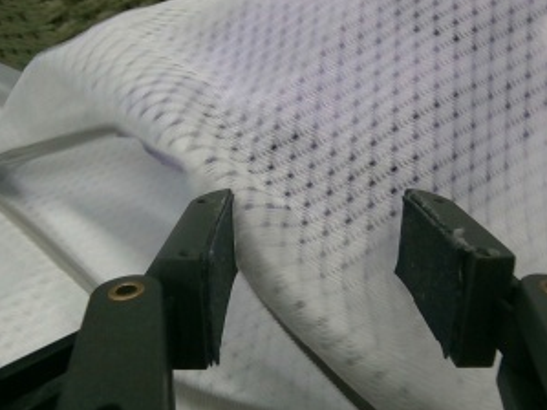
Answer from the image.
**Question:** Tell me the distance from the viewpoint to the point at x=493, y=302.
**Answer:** 7.0 centimeters

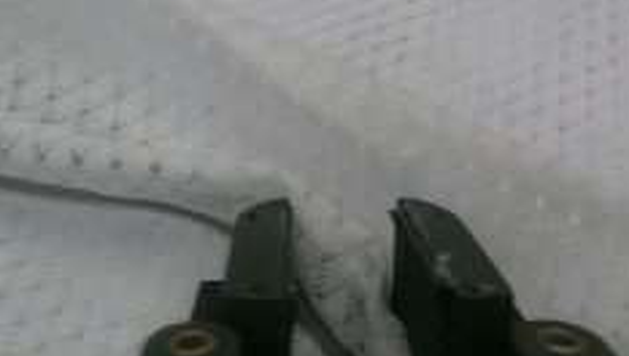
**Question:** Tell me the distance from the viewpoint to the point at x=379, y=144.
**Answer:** 11.7 centimeters

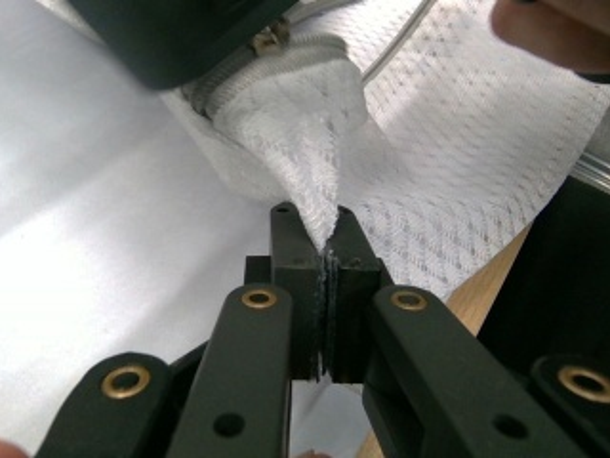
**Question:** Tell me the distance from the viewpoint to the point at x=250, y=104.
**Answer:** 9.6 centimeters

